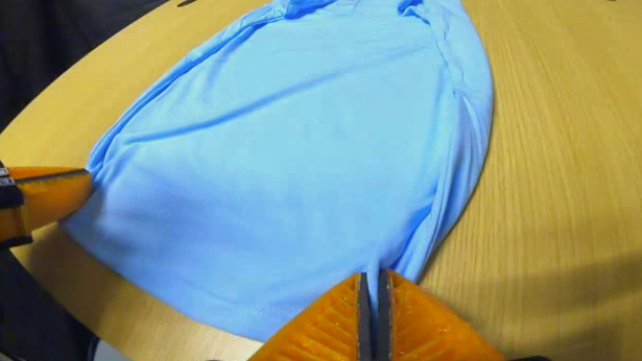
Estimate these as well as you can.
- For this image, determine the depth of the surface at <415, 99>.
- 239 mm.
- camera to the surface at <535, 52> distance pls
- 244 mm.
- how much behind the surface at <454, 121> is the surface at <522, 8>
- 107 mm.
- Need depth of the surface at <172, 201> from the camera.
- 224 mm.
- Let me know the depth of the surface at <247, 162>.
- 234 mm.
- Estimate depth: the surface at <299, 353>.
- 93 mm.
